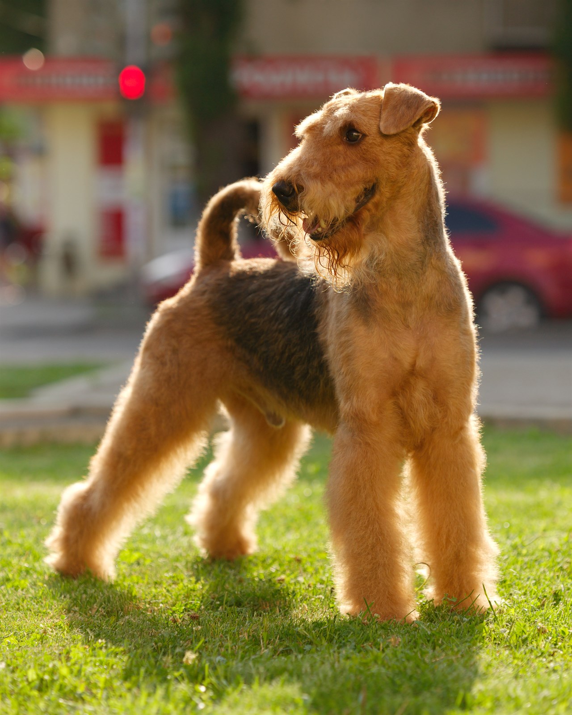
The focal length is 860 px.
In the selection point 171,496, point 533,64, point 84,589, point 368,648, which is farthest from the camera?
point 533,64

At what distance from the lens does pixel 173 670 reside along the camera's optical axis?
297 centimetres

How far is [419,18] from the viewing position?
1858 centimetres

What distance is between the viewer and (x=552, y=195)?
1831 cm

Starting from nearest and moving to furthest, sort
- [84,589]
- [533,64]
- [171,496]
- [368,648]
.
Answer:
[368,648] < [84,589] < [171,496] < [533,64]

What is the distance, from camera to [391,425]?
3.37 m

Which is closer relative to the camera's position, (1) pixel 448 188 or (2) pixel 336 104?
(2) pixel 336 104

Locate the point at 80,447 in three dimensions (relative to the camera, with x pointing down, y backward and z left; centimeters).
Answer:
(80, -767, 182)

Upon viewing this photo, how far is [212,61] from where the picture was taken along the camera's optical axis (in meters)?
15.9

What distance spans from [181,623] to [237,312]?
1.43 metres

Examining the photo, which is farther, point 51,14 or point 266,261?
point 51,14

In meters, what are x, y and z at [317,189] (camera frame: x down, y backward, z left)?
(-0.63, -3.24, -0.12)

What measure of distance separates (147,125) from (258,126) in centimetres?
247

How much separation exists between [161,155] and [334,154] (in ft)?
55.6

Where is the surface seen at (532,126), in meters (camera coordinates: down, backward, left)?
(-4.90, -18.31, -5.24)

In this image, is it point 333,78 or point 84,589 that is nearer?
point 84,589

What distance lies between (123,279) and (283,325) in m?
16.1

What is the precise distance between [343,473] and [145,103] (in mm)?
13455

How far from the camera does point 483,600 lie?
11.5ft

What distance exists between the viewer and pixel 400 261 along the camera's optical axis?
3.39m

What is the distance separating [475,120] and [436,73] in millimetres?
1673

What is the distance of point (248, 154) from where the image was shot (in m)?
19.5

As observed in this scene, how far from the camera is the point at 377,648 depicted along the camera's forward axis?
3082 mm
